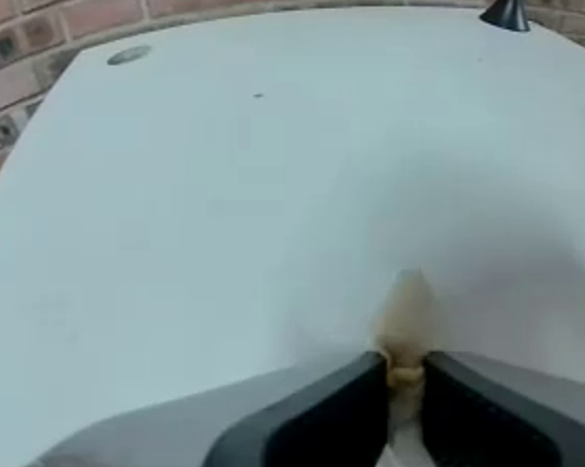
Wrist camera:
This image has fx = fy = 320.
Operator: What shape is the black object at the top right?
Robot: Roughly conical, flaring toward its base
Operator: Find the distance between the point at (333, 181) and the camera. Answer in cm.
Robot: 18.5
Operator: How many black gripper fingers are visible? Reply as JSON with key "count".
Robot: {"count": 2}
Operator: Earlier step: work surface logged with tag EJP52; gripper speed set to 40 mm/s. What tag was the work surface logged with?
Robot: EJP52
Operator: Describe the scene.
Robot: A gripper with two dark fingers is over a large, pale, mostly empty surface, with a tan, pointed item between its fingers. A small black object stands near the far right edge, and a round grey spot is near the far left corner. A brick wall is visible behind the surface.
